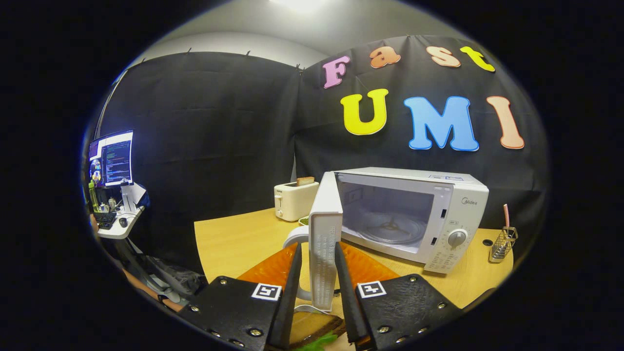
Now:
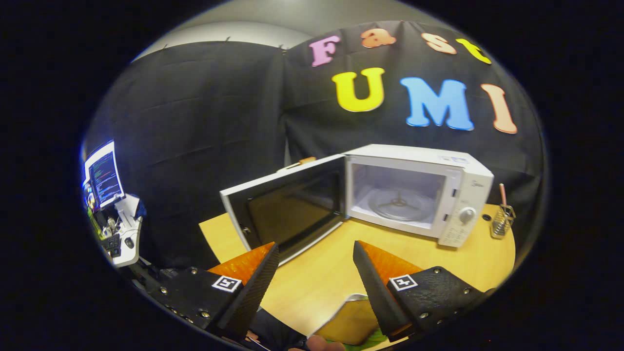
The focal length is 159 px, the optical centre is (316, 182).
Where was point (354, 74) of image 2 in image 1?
[360, 96]
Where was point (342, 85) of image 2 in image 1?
[349, 107]
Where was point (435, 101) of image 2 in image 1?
[438, 121]
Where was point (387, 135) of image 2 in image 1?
[389, 159]
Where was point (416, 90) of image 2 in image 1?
[419, 111]
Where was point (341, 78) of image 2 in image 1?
[348, 100]
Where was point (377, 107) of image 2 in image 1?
[380, 130]
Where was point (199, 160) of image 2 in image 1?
[208, 167]
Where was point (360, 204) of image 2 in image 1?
[349, 225]
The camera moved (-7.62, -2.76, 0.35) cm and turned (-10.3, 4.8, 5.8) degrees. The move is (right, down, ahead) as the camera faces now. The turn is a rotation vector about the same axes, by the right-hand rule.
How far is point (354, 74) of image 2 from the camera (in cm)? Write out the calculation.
In image 1: (360, 96)
Lens distortion: too large to triangulate
Depth by eye ≈ 69.4 cm
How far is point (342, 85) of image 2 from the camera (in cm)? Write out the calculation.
In image 1: (349, 107)
Lens distortion: too large to triangulate
Depth by eye ≈ 76.8 cm
